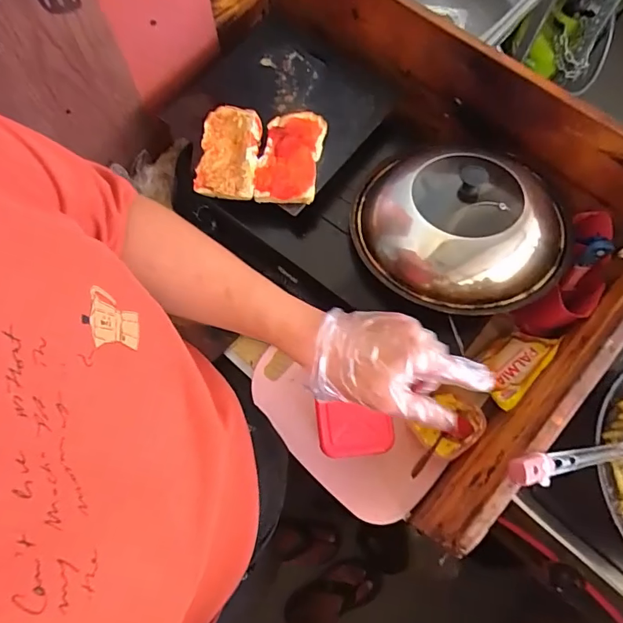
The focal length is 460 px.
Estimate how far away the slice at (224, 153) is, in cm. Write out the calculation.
Edges: (234, 106), (220, 198)
Physical span ≈ 14.9 cm
Apparent span = √((234 − 220)² + (198 − 106)²) = 93 px
Depth = focal length × physical span ÷ apparent span = 460 × 14.9 ÷ 93 = 73.7 cm
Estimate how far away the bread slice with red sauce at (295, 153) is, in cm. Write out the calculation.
Edges: (299, 111), (281, 204)
Physical span ≈ 14.9 cm
Apparent span = √((299 − 281)² + (204 − 111)²) = 95 px
Depth = focal length × physical span ÷ apparent span = 460 × 14.9 ÷ 95 = 72.1 cm
